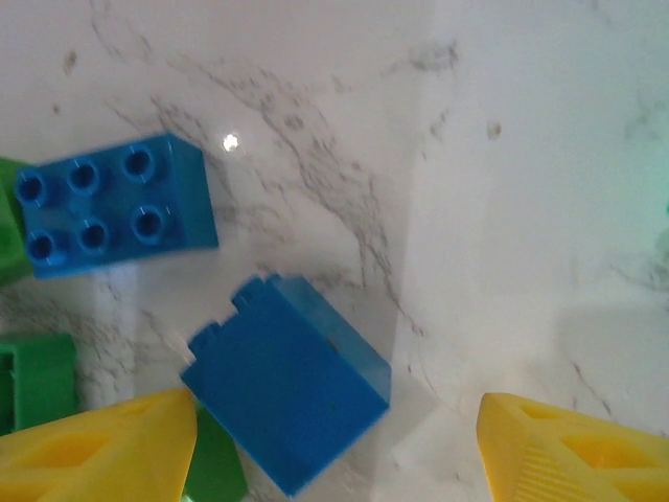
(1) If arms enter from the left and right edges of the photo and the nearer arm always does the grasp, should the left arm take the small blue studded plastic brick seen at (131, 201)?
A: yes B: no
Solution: A: yes
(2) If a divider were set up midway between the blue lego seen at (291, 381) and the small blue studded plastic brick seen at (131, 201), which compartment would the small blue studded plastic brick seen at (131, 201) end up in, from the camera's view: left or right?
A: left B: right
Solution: A: left
